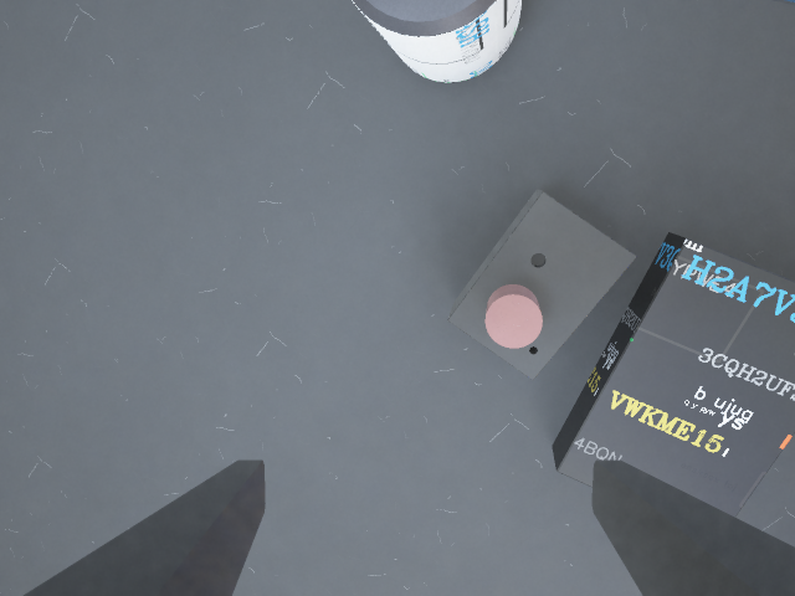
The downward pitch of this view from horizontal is 73 degrees.
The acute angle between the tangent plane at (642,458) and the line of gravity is 90 degrees.
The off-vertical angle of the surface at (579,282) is 90 degrees.
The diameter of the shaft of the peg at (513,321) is 3 cm.
